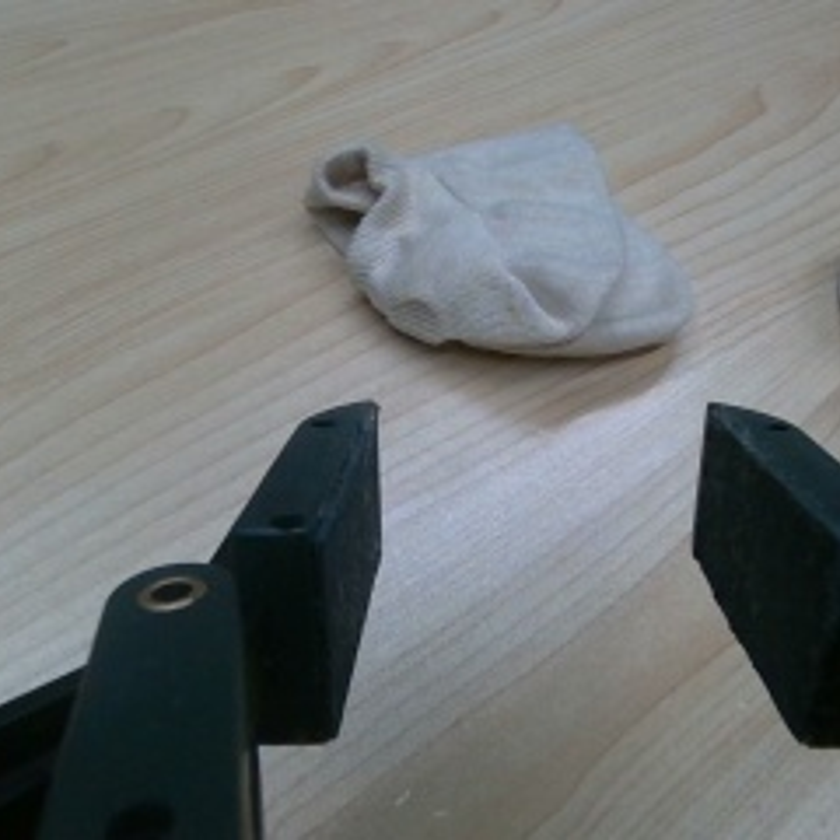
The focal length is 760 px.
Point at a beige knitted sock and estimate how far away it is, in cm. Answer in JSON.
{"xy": [502, 264], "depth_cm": 17.8}
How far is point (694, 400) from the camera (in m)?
0.188
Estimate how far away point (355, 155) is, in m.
0.202
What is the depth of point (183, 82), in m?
0.260
